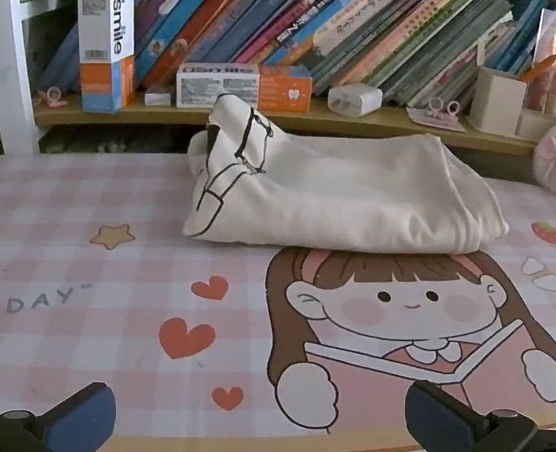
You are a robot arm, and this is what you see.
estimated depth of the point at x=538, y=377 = 10.3 inches
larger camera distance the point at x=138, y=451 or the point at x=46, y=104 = the point at x=46, y=104
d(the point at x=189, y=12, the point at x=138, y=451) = 18.2 inches
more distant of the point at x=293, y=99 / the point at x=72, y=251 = the point at x=293, y=99
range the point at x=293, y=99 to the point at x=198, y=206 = 8.9 inches
